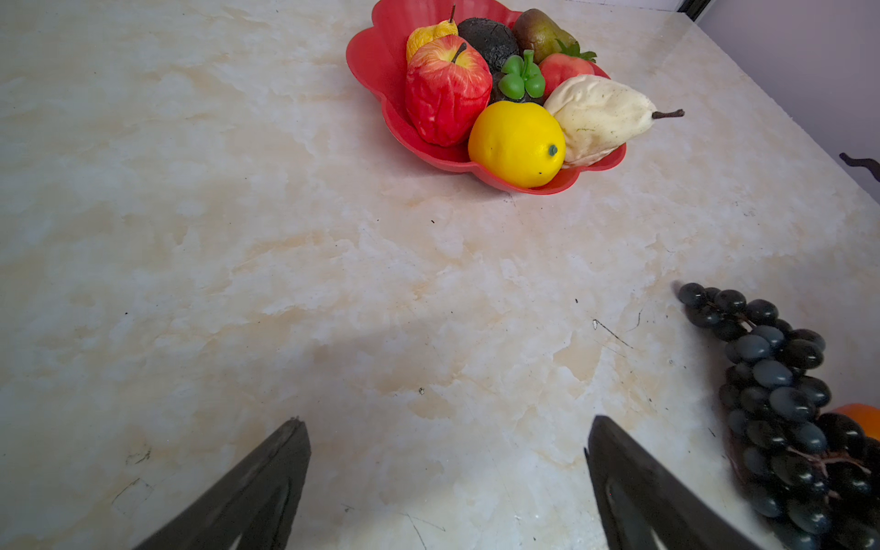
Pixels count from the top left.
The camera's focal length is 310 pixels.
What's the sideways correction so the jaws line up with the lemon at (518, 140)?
Right by 5.2 cm
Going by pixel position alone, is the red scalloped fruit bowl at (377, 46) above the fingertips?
Yes
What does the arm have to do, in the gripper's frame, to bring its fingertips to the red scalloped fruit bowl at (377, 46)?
Left by 5.7 cm, up by 12.5 cm and forward by 25.5 cm
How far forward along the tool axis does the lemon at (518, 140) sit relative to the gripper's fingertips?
~16.5 cm
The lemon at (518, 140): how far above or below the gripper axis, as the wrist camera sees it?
Up by 6.3 cm
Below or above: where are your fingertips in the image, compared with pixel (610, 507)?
Above
